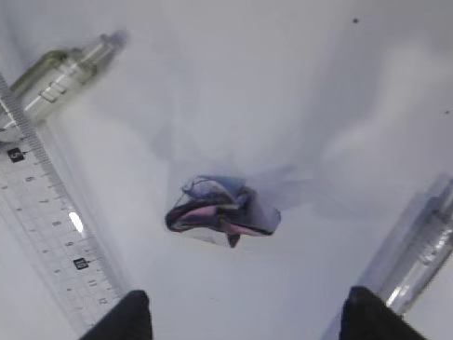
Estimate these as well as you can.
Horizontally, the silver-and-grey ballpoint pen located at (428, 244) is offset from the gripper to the right.
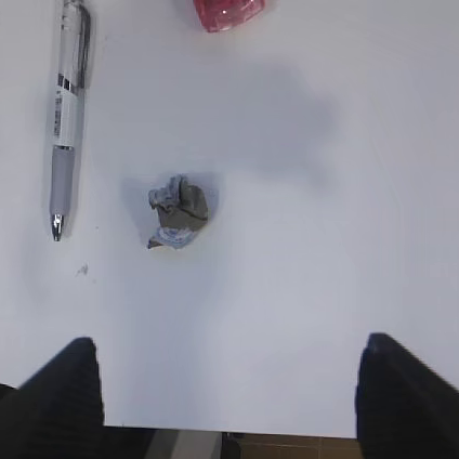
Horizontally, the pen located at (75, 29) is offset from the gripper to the left.
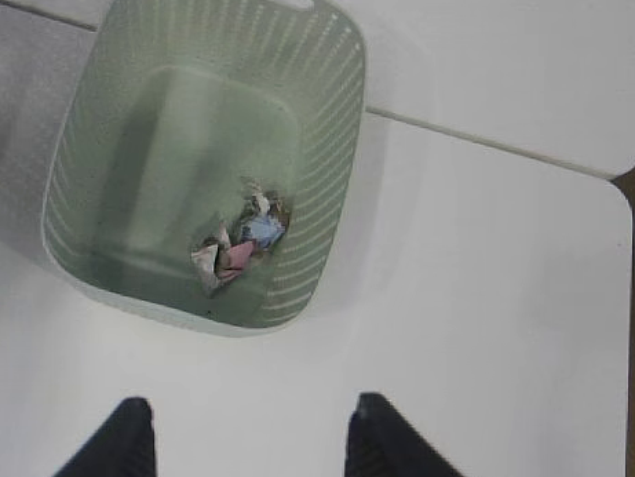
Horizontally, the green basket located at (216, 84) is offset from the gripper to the left.
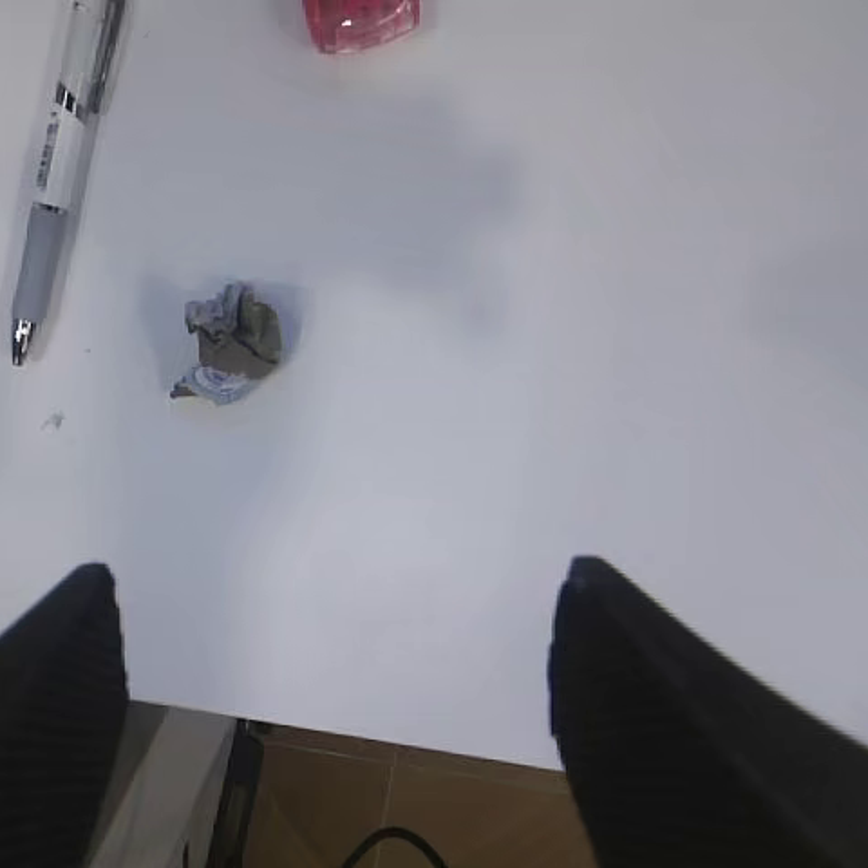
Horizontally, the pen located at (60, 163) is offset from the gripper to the left.
